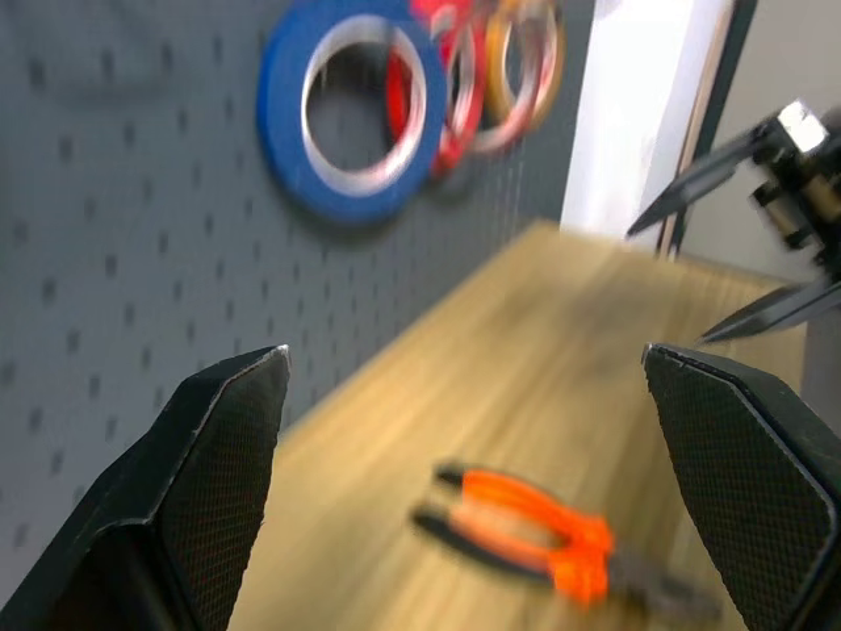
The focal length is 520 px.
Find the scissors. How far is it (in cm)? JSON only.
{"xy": [588, 568], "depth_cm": 25.5}
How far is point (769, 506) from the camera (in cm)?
6.6
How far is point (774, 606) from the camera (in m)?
0.065
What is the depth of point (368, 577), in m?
0.262
